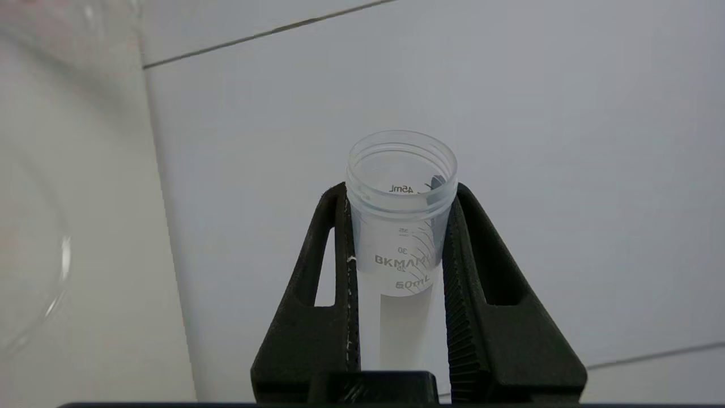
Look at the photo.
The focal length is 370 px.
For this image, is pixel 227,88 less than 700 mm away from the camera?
yes

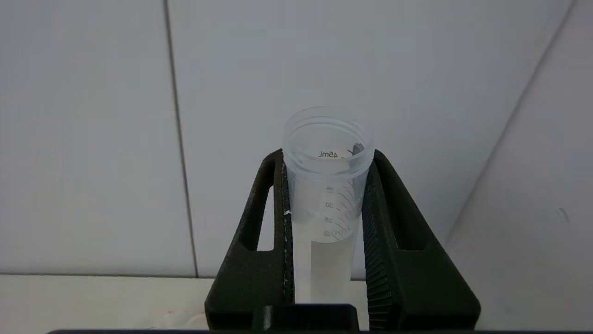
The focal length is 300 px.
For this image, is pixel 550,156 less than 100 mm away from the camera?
no

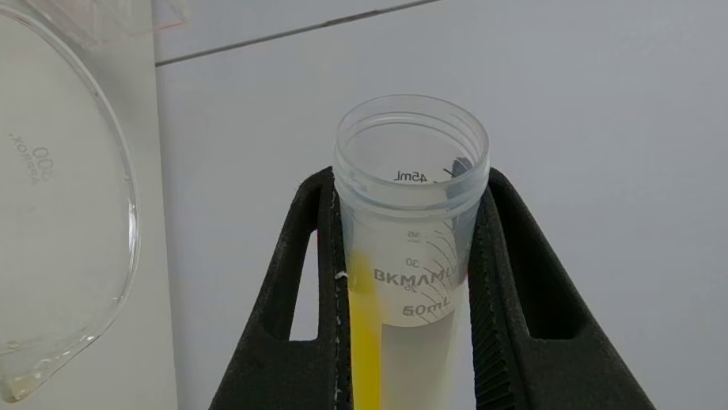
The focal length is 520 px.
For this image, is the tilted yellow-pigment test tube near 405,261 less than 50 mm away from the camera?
no

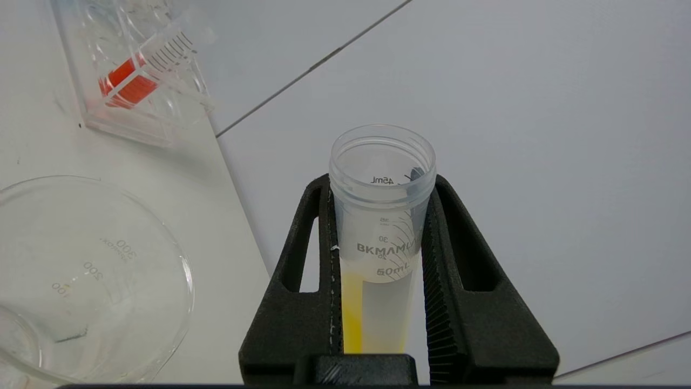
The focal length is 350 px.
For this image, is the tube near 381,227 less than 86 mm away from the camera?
no

